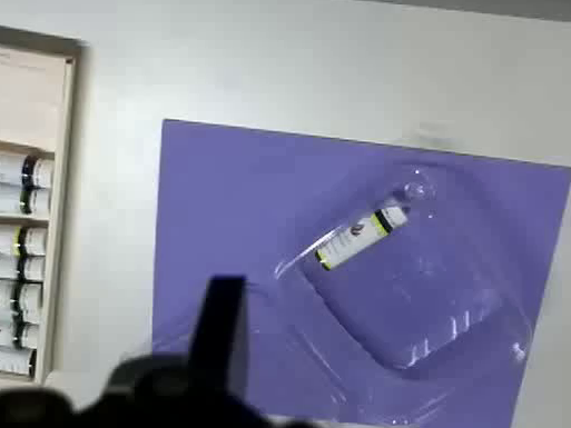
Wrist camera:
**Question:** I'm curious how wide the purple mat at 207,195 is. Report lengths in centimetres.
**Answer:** About 33 centimetres across.

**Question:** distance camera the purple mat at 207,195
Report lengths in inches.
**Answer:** I'd estimate 26 inches.

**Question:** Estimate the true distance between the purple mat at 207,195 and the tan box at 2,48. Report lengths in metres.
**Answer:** Roughly 0.19 metres.

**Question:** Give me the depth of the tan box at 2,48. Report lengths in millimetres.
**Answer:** The camera is 598 millimetres from the tan box at 2,48.

